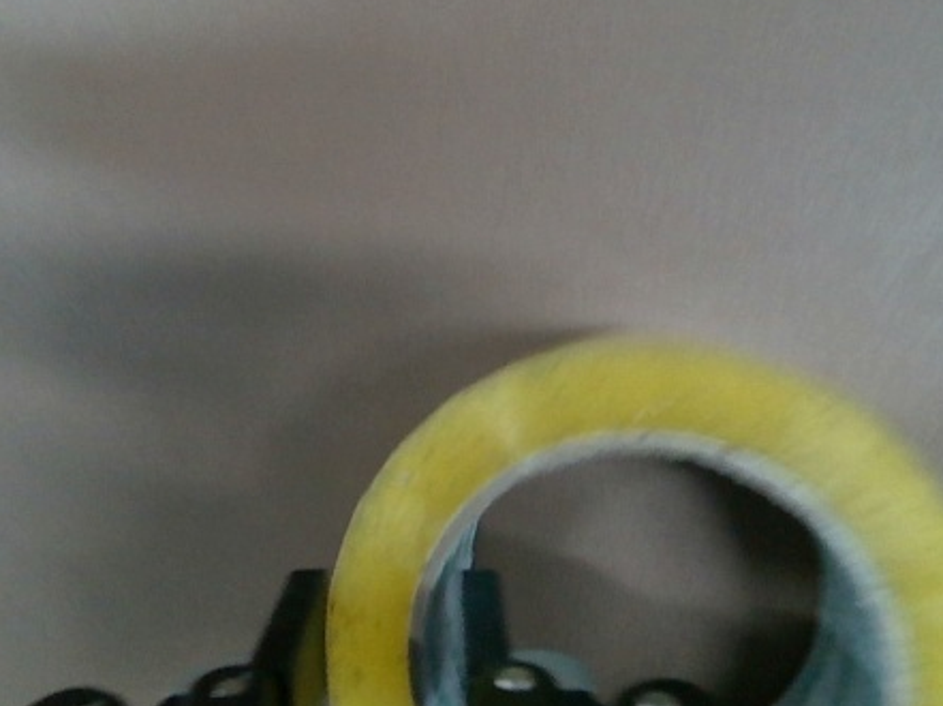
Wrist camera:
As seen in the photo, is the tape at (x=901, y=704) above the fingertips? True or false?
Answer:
False.
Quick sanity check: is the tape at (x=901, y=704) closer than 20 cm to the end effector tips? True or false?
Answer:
True.
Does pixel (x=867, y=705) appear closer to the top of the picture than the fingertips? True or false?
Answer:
False.
